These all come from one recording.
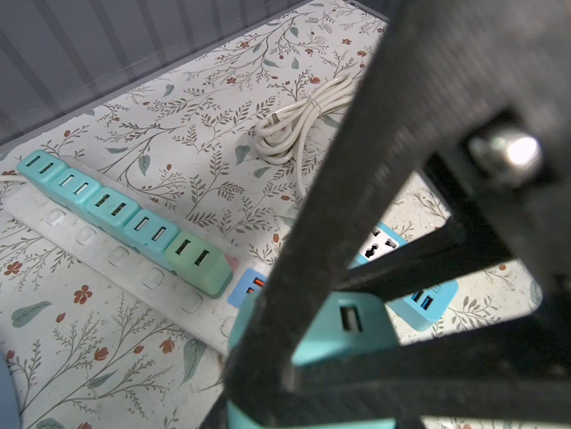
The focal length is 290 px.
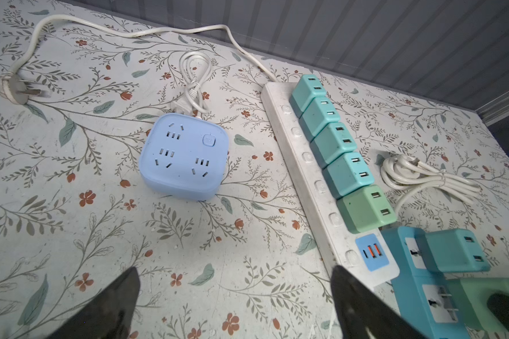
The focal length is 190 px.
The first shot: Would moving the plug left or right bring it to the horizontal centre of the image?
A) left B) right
B)
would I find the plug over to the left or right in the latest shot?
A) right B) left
A)
